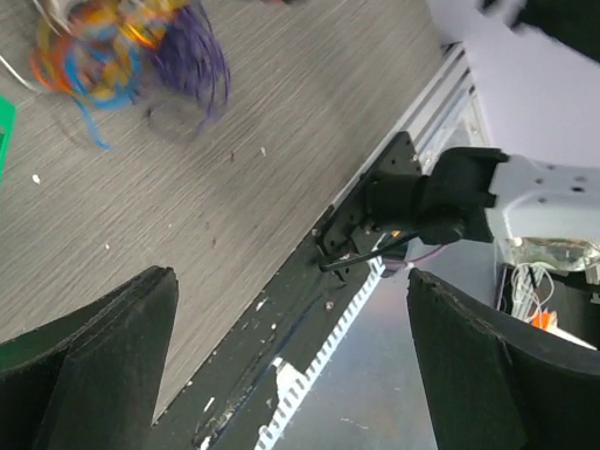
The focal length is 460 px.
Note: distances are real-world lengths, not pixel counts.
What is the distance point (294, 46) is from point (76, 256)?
0.267 metres

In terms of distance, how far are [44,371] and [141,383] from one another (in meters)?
0.046

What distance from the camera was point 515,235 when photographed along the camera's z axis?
1.322ft

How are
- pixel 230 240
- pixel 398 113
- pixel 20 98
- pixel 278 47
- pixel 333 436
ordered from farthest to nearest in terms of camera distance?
1. pixel 398 113
2. pixel 333 436
3. pixel 278 47
4. pixel 230 240
5. pixel 20 98

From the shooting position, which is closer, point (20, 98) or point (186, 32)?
point (20, 98)

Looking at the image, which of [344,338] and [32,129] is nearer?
[32,129]

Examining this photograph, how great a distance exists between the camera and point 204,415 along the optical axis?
1.239ft

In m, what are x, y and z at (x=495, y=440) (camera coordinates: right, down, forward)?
(0.036, 0.040, 0.084)

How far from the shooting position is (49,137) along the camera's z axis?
28.0cm

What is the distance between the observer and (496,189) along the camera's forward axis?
1.309 ft

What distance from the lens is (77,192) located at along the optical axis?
29.5 cm

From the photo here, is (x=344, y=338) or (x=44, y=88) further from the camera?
(x=344, y=338)

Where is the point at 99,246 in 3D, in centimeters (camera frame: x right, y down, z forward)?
(-13.5, 1.4, 30.7)

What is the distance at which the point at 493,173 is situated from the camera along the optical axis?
41.2 cm

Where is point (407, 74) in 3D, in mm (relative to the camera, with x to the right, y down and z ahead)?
(135, -188, 570)

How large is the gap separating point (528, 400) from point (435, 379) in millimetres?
47

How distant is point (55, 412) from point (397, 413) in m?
0.592

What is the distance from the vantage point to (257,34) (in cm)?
39.3

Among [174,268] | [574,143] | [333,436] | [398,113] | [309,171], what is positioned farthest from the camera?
[574,143]

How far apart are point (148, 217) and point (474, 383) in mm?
282

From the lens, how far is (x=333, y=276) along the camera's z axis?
0.485m

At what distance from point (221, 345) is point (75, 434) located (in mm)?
313

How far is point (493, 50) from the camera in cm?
64.5
